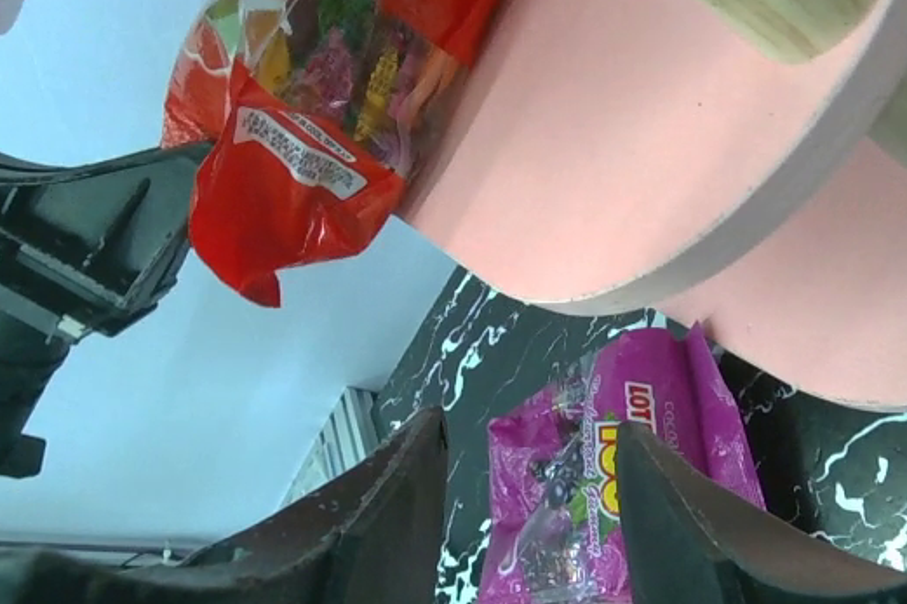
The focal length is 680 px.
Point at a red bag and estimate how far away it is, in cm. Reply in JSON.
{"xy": [336, 35], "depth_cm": 22.7}
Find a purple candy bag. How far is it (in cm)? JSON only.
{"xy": [556, 566], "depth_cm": 33.4}
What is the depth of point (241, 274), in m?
0.234
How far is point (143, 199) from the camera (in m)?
0.294
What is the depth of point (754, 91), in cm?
14.4
